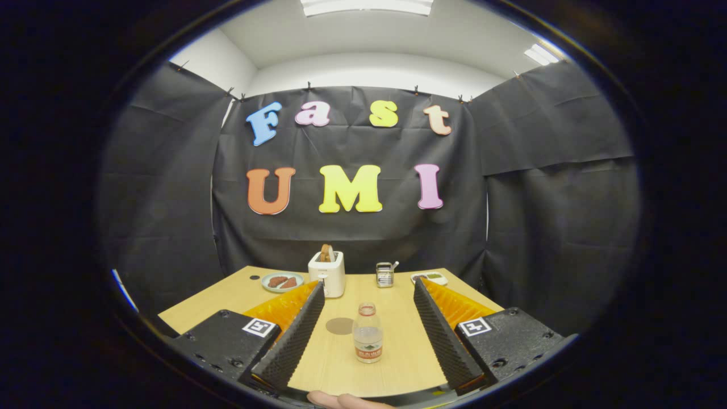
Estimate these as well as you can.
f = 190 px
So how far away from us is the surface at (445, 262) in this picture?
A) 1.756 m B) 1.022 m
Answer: B)
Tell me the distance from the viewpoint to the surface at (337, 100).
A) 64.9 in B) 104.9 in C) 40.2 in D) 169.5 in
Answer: C)
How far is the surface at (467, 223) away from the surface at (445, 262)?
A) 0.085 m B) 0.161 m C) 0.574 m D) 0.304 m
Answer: D)
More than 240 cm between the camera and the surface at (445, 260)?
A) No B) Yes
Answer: A)
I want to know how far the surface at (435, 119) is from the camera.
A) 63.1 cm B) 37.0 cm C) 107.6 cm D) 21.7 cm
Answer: C)
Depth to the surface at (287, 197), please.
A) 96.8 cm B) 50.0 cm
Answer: A)
